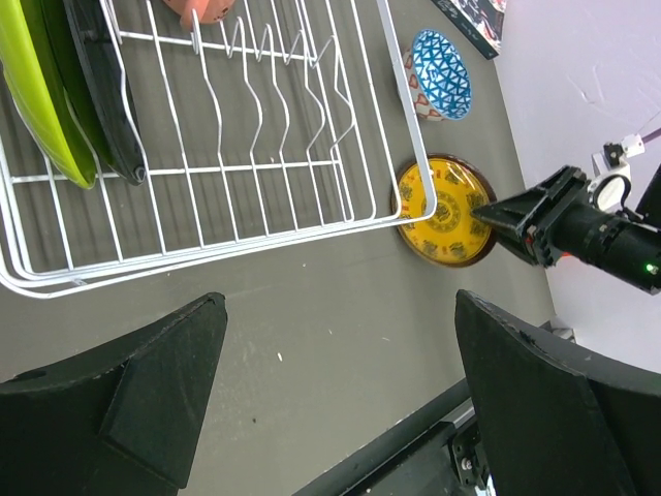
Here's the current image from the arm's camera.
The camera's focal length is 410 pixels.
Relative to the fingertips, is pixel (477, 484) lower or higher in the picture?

lower

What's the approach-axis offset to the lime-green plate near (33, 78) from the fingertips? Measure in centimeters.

8.2

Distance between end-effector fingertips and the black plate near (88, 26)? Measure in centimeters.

18.5

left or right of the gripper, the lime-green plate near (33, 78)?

left

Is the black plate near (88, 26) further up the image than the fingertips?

yes

